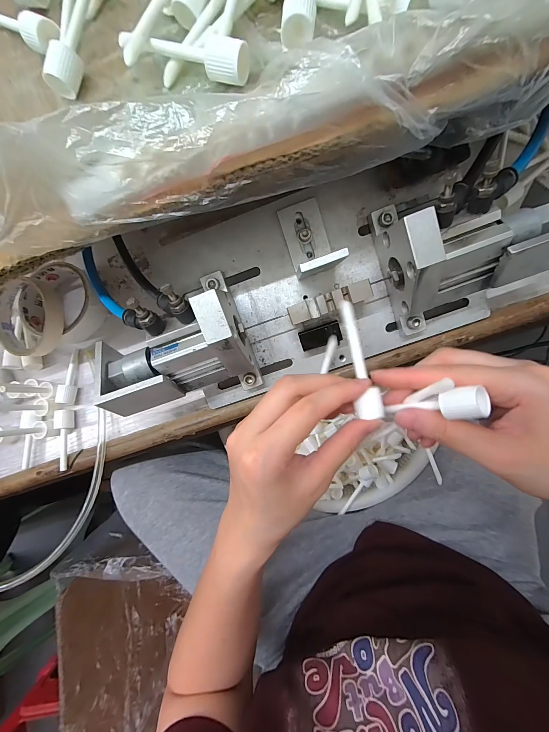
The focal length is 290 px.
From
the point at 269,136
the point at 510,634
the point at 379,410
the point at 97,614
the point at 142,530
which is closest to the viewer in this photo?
the point at 269,136

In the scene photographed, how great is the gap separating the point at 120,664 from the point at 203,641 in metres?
0.675

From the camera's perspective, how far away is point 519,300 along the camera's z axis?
0.281 m

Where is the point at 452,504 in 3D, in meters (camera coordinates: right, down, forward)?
(0.234, 0.181, 0.382)

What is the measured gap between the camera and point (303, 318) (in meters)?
0.242

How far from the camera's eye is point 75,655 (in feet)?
1.875

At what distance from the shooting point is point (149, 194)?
16.5cm

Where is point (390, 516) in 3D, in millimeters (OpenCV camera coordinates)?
(158, 205, 396)

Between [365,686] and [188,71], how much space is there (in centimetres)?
44.0

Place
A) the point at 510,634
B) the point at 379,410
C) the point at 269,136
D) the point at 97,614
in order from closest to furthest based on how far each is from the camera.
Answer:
the point at 269,136 < the point at 379,410 < the point at 510,634 < the point at 97,614

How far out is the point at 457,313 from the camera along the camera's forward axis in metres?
0.270

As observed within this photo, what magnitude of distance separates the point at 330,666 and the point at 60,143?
397mm

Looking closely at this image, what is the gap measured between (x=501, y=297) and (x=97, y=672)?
967 millimetres

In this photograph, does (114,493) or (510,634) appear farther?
(114,493)

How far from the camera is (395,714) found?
20.2cm

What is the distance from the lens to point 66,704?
0.544m

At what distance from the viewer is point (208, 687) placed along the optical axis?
243 mm

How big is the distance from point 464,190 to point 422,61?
0.287ft

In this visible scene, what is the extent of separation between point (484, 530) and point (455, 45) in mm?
449

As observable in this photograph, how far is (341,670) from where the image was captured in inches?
9.32

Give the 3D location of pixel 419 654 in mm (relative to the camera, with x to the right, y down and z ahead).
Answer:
(104, 207, 209)

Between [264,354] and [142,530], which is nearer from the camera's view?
[264,354]

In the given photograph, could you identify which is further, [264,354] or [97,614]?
[97,614]
